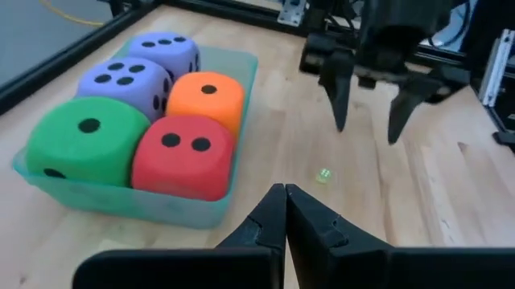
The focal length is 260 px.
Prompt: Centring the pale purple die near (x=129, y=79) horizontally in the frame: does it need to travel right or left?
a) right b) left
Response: a)

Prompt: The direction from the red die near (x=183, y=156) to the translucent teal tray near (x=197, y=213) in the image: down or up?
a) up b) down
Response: b)

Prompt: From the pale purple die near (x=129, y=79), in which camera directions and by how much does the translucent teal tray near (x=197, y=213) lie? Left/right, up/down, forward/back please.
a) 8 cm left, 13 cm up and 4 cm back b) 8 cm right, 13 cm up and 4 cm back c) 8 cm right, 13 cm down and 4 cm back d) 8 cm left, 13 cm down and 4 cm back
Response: c)

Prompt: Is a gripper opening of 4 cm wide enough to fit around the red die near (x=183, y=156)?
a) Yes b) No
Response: b)

